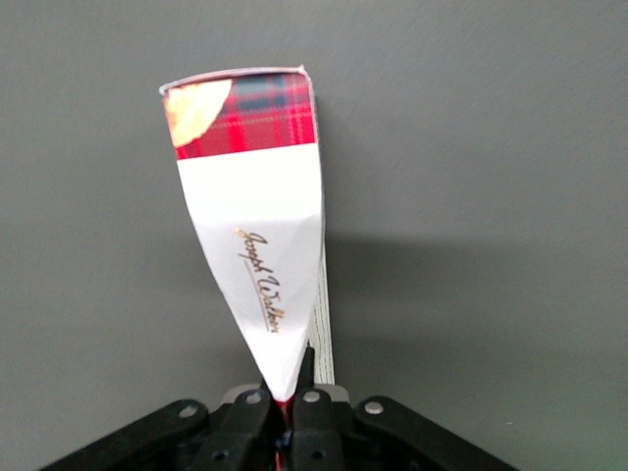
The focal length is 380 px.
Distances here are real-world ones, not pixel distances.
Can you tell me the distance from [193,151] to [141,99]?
0.10 metres

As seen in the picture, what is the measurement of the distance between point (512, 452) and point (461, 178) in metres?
0.18

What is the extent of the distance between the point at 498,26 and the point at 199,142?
148 mm

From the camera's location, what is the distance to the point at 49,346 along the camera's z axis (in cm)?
23.4

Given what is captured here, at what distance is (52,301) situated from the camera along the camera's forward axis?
225 millimetres

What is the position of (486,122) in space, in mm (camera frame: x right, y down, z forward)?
(82, -57, 183)

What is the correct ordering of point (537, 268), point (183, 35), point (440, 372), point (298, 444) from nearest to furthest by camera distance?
point (298, 444) → point (183, 35) → point (537, 268) → point (440, 372)

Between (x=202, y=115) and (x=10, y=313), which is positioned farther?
(x=10, y=313)

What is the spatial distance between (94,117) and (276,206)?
14.0 centimetres

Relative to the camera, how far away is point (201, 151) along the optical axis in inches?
4.30

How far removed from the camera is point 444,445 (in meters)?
0.09

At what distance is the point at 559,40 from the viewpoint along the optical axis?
17.1cm

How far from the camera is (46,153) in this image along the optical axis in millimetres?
200

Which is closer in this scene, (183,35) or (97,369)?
(183,35)

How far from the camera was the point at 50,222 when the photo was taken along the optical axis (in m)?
0.21

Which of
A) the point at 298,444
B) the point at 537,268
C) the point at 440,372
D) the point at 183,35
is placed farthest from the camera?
the point at 440,372

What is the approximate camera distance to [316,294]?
0.13 metres

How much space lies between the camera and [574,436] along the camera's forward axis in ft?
0.76

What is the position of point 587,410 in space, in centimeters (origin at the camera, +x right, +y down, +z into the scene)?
(16.0, 10.1, 22.4)

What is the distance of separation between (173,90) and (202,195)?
30 mm

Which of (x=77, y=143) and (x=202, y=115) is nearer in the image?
(x=202, y=115)

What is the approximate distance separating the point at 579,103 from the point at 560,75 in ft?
0.05

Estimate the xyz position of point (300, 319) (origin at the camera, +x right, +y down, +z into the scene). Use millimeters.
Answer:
(-5, 25, 122)
